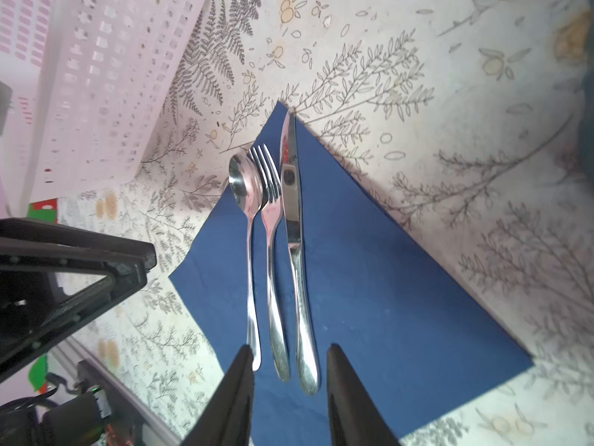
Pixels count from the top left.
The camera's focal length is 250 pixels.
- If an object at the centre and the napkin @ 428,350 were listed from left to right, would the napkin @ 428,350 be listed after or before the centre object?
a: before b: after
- b
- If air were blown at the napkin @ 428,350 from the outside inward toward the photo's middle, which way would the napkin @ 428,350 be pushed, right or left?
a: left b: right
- a
